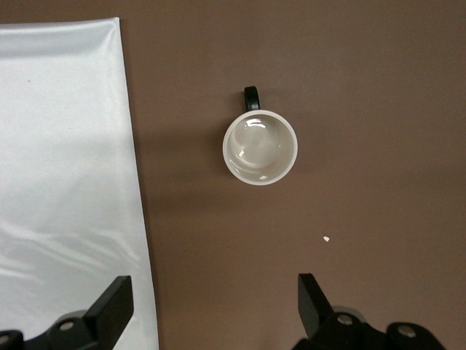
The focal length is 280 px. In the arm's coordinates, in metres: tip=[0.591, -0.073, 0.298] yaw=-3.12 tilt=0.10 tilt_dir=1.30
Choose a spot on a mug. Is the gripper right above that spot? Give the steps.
Mug: pixel (259, 141)
Going straight down, the gripper lands at: (231, 173)
Offset right in the image ≈ 0.044 m
Offset up in the image ≈ 0.051 m
Image right, in the arm's axes = (cos(yaw), sin(yaw)) = (cos(-3.12), sin(-3.12)) = (-1.000, -0.022)
Image up, in the arm's axes = (-sin(yaw), cos(yaw)) = (0.022, -1.000)
Move = offset right * image right + offset up * image up = 0.044 * (-1.000, -0.022) + 0.051 * (0.022, -1.000) = (-0.043, -0.052) m
Goal = tip + move = (0.591, -0.073) + (-0.043, -0.052) = (0.548, -0.125) m
Distance to move = sqrt((-0.043)^2 + (-0.052)^2) = 0.067 m
Lined up (within 0.02 m)? 0.067 >= 0.02, so no
